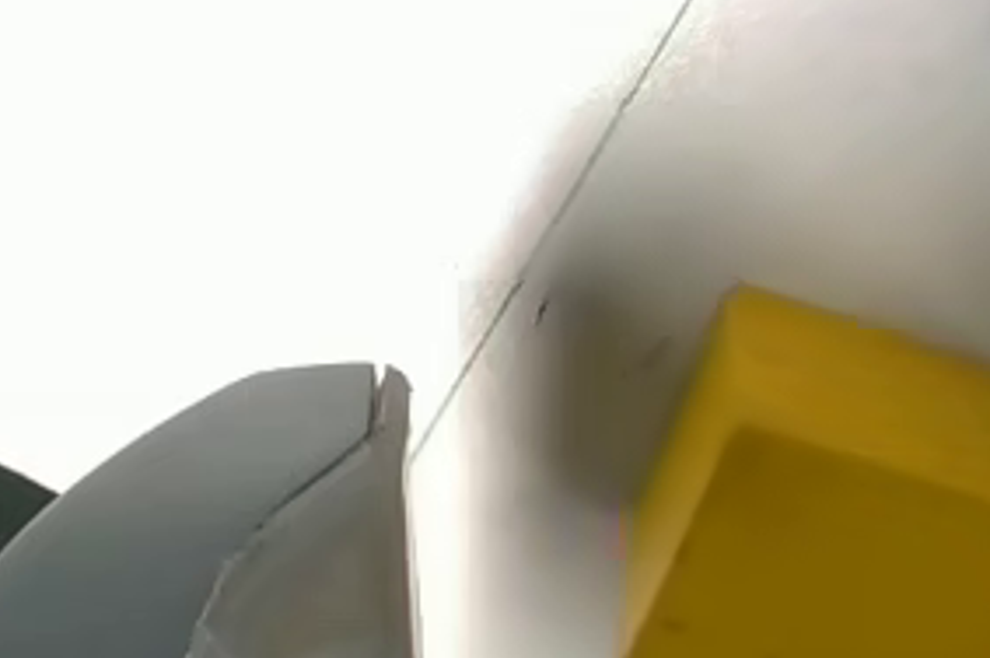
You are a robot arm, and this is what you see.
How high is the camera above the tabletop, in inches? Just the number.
6.9
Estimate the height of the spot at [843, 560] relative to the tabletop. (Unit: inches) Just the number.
1.6
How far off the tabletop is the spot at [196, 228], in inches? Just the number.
0.0
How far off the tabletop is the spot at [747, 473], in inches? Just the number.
1.6
